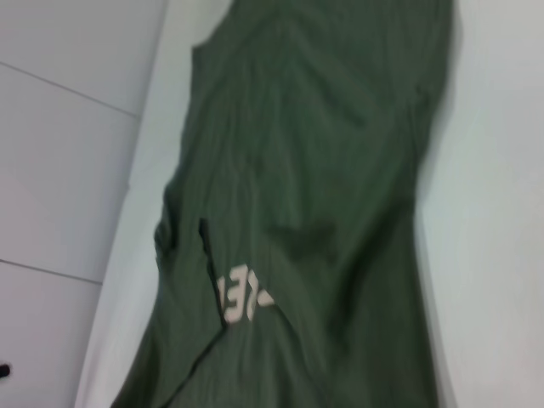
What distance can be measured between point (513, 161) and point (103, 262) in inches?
36.77

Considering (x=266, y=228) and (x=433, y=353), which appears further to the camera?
(x=266, y=228)

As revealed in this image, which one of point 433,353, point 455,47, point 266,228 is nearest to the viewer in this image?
point 433,353

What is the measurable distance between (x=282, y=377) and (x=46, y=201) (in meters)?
0.818

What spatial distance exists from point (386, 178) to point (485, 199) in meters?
0.078

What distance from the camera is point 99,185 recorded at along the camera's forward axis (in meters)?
1.103

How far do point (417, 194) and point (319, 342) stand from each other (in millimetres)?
117

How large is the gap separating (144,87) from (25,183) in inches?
14.29

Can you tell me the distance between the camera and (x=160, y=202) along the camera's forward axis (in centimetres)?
83.4

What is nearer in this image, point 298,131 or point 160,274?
point 298,131

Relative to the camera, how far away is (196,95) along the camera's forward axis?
0.802 metres

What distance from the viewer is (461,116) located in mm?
312

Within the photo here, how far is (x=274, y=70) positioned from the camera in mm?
579

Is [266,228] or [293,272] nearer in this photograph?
[293,272]

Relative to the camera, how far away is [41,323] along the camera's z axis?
38.30 inches

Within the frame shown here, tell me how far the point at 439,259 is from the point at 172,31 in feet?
3.330

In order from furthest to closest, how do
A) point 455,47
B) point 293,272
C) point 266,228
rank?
1. point 266,228
2. point 293,272
3. point 455,47

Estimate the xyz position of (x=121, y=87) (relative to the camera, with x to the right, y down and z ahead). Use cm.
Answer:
(-35.8, -27.5, 119.9)

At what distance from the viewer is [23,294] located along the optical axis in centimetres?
96.8

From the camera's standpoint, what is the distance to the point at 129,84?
1.213 metres

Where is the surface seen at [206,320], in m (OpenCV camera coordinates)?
(-0.071, 0.115, 0.522)

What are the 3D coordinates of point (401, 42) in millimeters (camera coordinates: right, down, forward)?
(93, -122, 386)

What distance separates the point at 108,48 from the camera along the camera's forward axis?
120.4 cm
